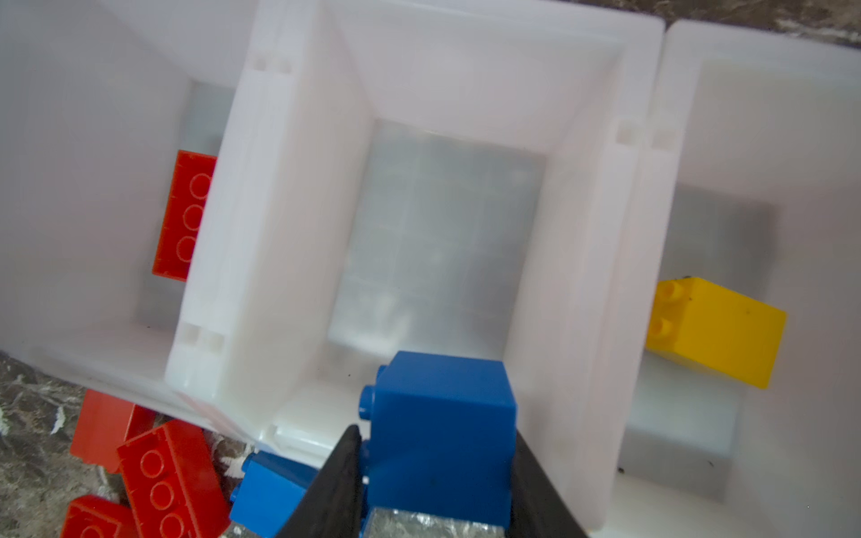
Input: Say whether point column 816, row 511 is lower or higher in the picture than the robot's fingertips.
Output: Lower.
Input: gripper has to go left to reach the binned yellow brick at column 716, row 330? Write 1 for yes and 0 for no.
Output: 0
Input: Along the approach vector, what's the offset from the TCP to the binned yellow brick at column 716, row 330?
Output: ~3.8 cm.
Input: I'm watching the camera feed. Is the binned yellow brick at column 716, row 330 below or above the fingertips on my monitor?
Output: Above.
